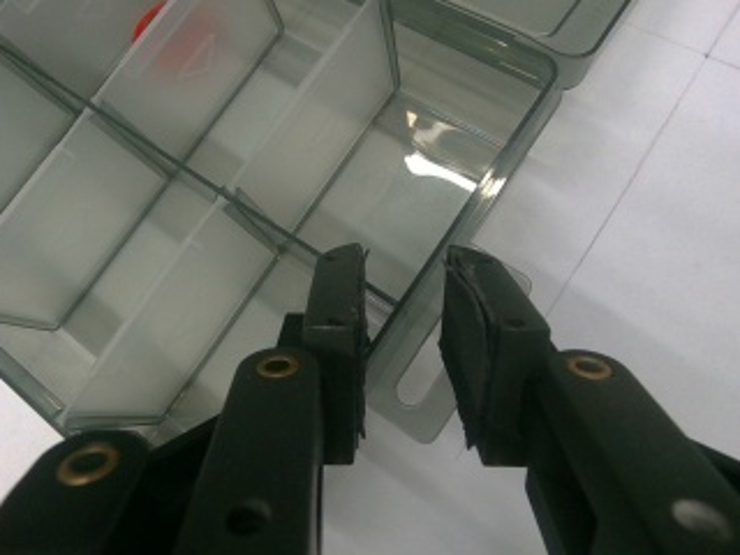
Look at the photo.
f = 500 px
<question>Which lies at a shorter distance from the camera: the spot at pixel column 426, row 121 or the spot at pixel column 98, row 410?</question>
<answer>The spot at pixel column 98, row 410.</answer>
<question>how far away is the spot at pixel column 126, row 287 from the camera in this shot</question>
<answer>159 mm.</answer>
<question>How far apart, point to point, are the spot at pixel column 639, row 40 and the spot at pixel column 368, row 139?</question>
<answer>87 mm.</answer>
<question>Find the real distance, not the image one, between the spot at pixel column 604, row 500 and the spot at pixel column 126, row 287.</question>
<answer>149 mm.</answer>
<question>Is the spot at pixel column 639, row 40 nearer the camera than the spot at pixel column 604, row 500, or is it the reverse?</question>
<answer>The spot at pixel column 604, row 500.</answer>
